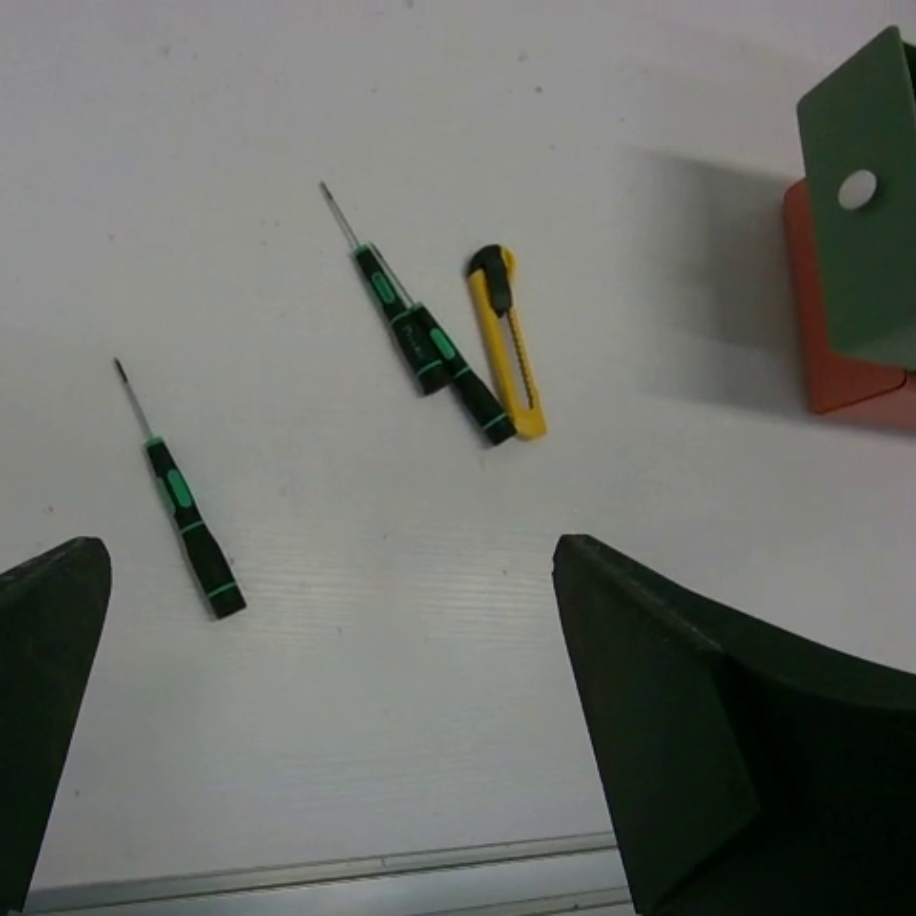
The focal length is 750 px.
Prompt: If the aim is to nudge the utility knife @ (508, 344) so it ends up nearer the lone screwdriver @ (182, 508), should the gripper contact the utility knife @ (508, 344) on its right or left side from the camera's perspective?
Response: Right.

Prompt: Does a tool sliding straight from the lone screwdriver @ (182, 508) to the utility knife @ (508, 344) move toward the image's left edge?
Response: No.

